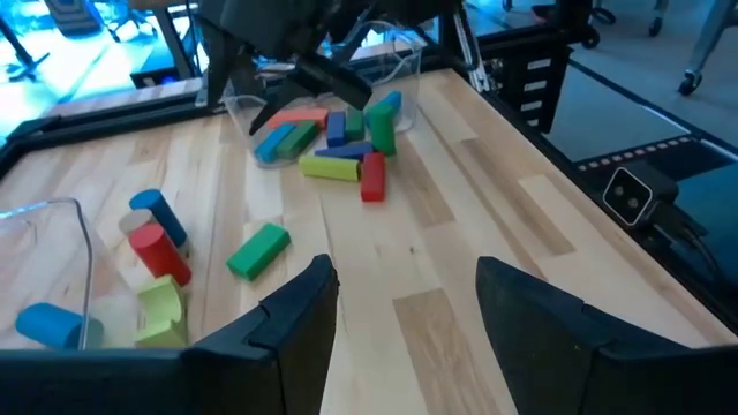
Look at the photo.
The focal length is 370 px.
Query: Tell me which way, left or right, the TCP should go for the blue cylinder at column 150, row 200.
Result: Left
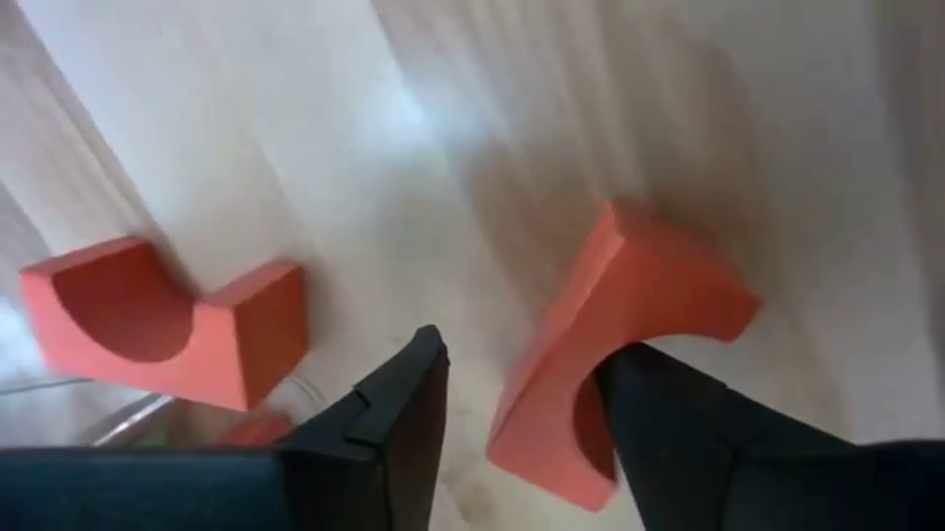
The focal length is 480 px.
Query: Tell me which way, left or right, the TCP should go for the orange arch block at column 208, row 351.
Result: Left
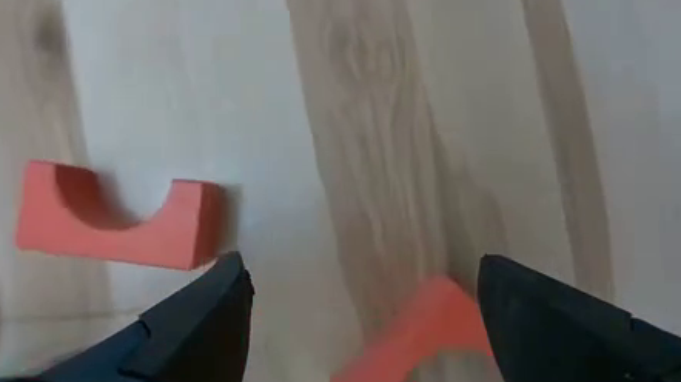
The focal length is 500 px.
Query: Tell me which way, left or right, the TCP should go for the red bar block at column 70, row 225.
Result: Left
